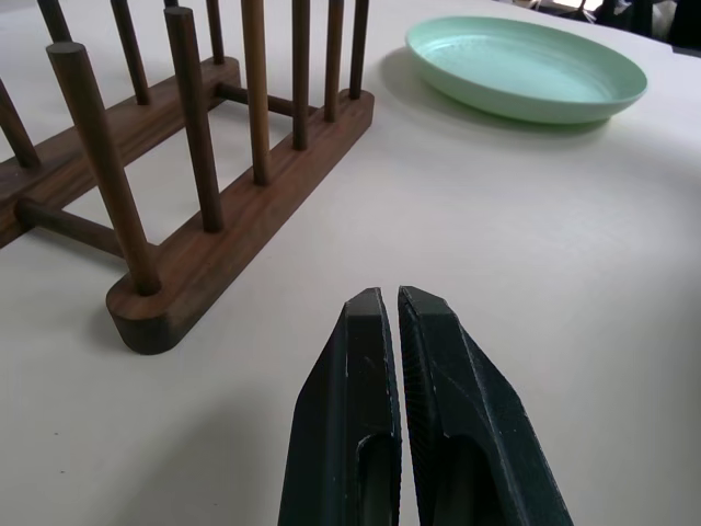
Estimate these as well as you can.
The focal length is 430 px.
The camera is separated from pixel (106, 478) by 11.8 centimetres.
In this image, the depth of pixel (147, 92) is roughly 24.1 centimetres.
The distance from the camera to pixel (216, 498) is 11.7 centimetres.
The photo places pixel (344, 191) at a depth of 22.9 centimetres.
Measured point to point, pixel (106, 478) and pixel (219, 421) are 3.3 centimetres apart.
